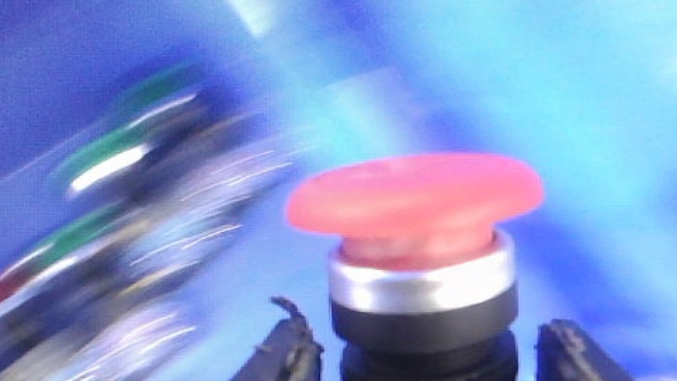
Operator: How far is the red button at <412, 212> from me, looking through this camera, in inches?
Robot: 3.4 in.
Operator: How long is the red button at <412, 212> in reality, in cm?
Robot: 3.4 cm.
